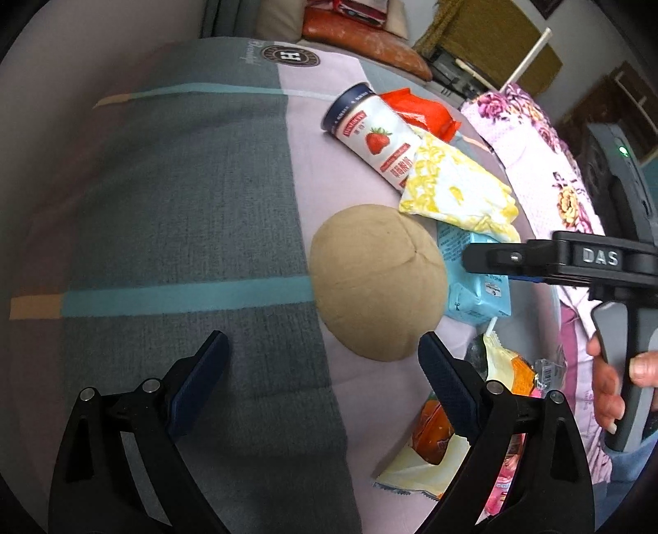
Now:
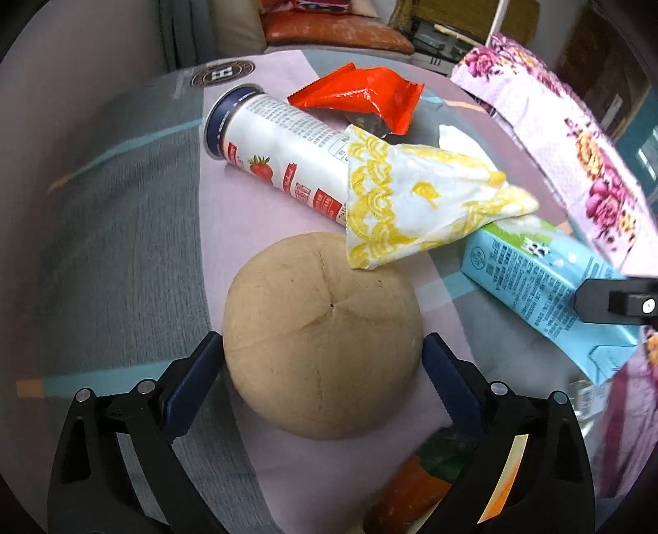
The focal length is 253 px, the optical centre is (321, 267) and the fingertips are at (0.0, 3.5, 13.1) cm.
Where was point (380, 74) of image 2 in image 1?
[434, 106]
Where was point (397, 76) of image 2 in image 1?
[447, 112]
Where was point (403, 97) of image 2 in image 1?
[446, 128]
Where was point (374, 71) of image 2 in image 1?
[430, 103]
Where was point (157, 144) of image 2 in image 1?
[242, 96]
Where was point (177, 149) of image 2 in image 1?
[264, 107]
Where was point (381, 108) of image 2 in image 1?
[432, 132]
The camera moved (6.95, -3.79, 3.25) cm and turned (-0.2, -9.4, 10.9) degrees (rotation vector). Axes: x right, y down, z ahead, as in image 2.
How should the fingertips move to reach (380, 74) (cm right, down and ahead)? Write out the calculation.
Same point in image 1: (434, 106)
Lens distortion: too large to triangulate
Depth: about 14.8 cm
Right of the camera: about 4.5 cm
Down from the camera: about -14.8 cm
Offset = (right, down, depth) - fingertips = (4.5, -14.8, 14.8) - (0.0, 3.5, 13.1) = (4.5, -18.3, 1.7) cm
Between the fingers? no
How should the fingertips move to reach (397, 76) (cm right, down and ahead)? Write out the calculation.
Same point in image 1: (447, 112)
Lens distortion: too large to triangulate
Depth: about 14.7 cm
Right of the camera: about 5.8 cm
Down from the camera: about -14.7 cm
Offset = (right, down, depth) - fingertips = (5.8, -14.7, 14.7) - (0.0, 3.5, 13.1) = (5.8, -18.2, 1.6) cm
Between the fingers? no
